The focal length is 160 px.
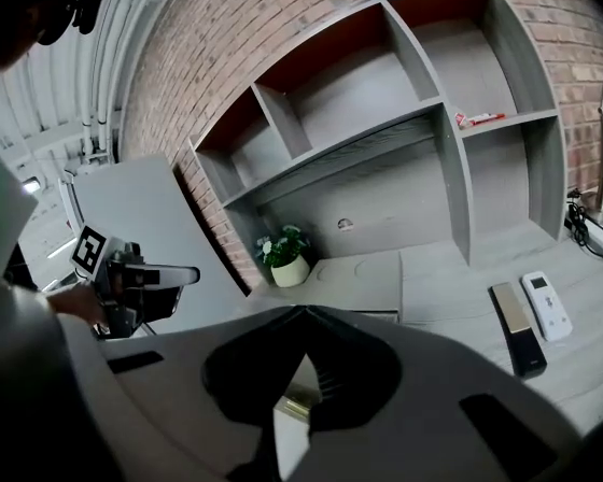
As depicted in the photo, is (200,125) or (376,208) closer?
(376,208)

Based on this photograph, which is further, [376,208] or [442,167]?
[376,208]

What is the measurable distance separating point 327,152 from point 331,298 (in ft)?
1.100

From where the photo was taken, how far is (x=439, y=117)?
0.190m

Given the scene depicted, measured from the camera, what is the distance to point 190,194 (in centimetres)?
83.4

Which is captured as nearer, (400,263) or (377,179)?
(400,263)

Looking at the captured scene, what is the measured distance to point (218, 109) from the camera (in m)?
0.476

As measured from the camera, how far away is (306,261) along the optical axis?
57.2 centimetres

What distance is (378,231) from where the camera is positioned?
45.8 centimetres

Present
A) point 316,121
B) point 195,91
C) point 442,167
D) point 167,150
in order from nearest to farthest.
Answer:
point 442,167 < point 316,121 < point 195,91 < point 167,150

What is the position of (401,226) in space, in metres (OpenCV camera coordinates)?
(0.283, -0.038, 0.417)

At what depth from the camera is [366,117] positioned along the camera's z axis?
0.312m

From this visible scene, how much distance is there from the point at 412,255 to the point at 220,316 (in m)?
0.940

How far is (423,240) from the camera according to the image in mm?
403

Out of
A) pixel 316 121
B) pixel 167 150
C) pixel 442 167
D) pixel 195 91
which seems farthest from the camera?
pixel 167 150

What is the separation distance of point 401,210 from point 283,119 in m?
0.381

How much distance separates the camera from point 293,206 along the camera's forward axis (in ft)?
1.784

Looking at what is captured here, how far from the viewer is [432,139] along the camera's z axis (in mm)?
271

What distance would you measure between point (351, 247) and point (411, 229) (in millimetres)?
197

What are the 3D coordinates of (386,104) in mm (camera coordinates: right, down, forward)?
(196, -313, 277)

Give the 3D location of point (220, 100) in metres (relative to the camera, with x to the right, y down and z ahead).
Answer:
(-0.313, -0.524, 0.452)

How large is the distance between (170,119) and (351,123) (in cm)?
96.3

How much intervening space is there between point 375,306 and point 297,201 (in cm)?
38.6
